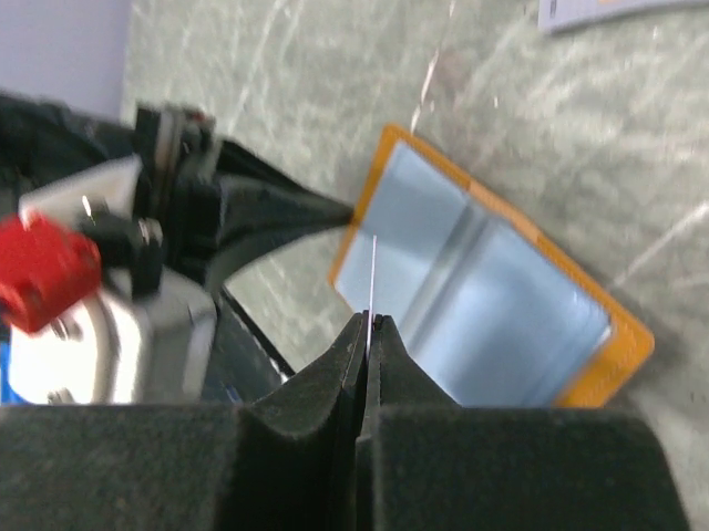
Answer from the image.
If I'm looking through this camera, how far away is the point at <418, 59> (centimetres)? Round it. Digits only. 24
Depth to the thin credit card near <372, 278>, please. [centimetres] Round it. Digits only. 25
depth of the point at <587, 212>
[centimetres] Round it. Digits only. 17
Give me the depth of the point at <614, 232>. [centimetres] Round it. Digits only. 17
